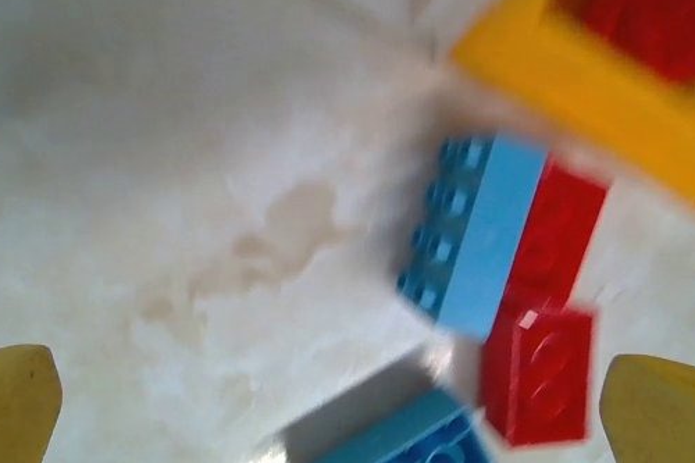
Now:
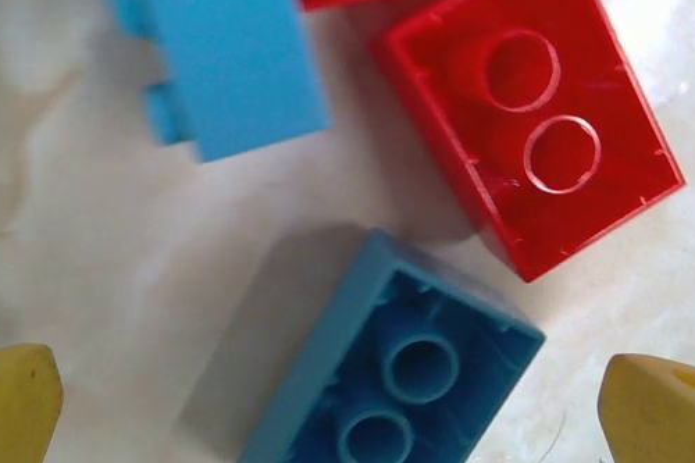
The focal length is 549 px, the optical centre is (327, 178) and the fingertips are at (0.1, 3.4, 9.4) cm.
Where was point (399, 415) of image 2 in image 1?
out of view
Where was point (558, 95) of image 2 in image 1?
[559, 374]
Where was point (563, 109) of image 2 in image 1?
[558, 382]
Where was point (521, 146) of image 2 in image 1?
[536, 388]
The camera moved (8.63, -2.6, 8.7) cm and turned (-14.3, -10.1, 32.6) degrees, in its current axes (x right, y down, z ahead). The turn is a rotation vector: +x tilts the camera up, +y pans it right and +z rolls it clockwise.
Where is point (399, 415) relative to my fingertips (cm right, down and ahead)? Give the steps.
Match in image 1: out of view, so can't triangulate
Estimated depth ≈ 9.6 cm
Right of the camera = (x - centre x) × depth / focal length = (399 - 327) × 9.6 / 549 = 1.3 cm
Down from the camera = (y - centre y) × depth / focal length = (415 - 178) × 9.6 / 549 = 4.1 cm
Offset = (right, down, depth) - fingertips = (1.3, 4.1, 9.6) - (0.1, 3.4, 9.4) = (1.2, 0.7, 0.2) cm
Between the fingers? yes
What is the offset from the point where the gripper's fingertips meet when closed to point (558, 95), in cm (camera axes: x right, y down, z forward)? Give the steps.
Match in image 1: (559, 374)
Lens distortion: small
With the camera's turn undone = (559, 374) rotated by (14.3, 10.1, -32.6) degrees = (710, 56)
Parallax in x = 710 - 558 = 152 px
Pixels from centre = 710 - 327 = 383 px
Depth = (focal length × move right - pixels from centre × move ahead) / parallax = (549 × 8.63 - 383 × 8.7) / 152 = (4737.87 - 3332.1) / 152 = 1405.77 / 152 = 9.2 cm
Right of the camera = (x - centre x) × depth / focal length = (558 - 327) × 9.2 / 549 = 3.9 cm
Down from the camera = (y - centre y) × depth / focal length = (95 - 178) × 9.2 / 549 = -1.4 cm
Offset = (right, down, depth) - fingertips = (3.9, -1.4, 9.2) - (0.1, 3.4, 9.4) = (3.8, -4.8, -0.2) cm
Between the fingers? no
